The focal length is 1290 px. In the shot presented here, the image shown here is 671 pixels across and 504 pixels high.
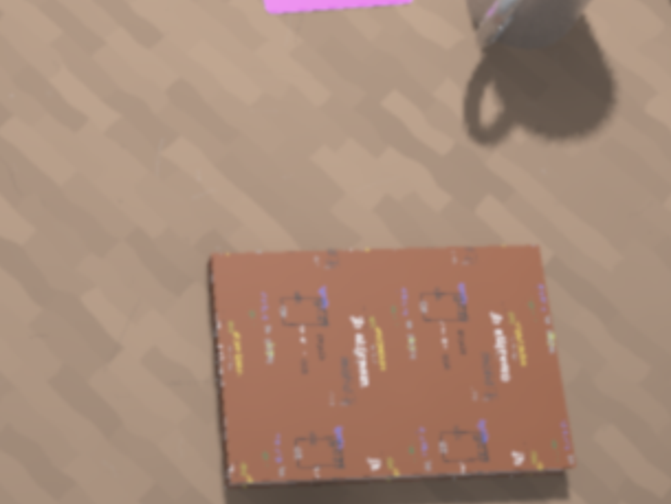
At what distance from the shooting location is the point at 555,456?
66.9 centimetres

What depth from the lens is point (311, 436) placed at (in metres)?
0.643

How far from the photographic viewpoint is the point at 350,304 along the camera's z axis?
673 mm

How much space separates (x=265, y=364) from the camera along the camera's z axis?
0.651 meters

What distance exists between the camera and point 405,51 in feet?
2.476
